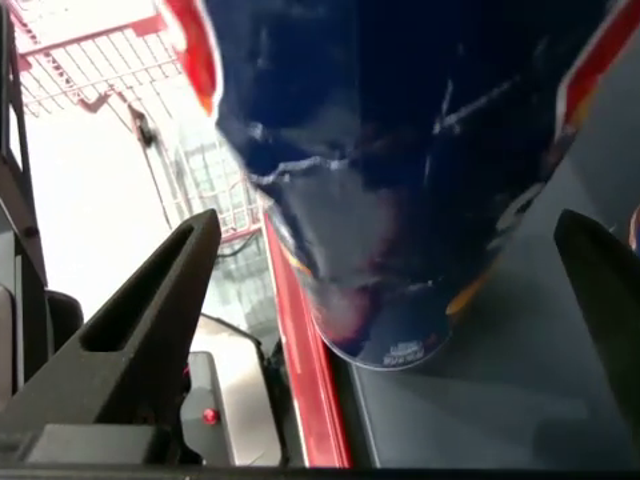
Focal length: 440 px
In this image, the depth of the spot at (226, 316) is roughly 108 cm.
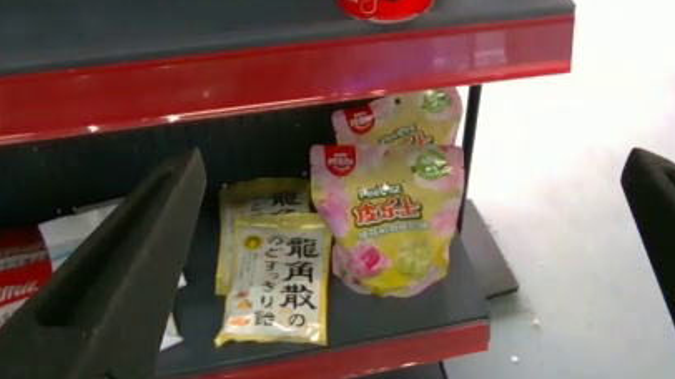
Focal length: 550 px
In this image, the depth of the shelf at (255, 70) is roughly 35 cm.
